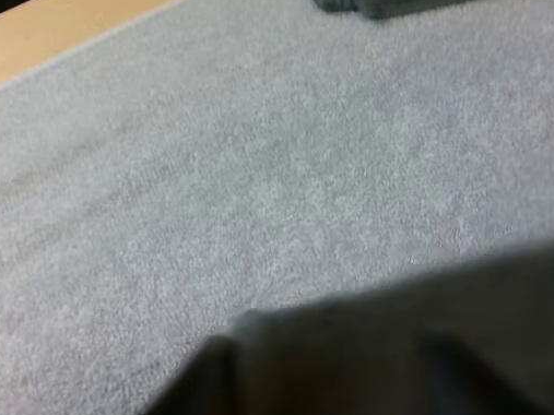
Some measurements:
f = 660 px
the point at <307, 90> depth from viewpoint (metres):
0.352
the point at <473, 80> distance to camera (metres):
0.346
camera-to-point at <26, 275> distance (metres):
0.312
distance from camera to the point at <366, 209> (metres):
0.313
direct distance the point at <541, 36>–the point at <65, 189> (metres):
0.261
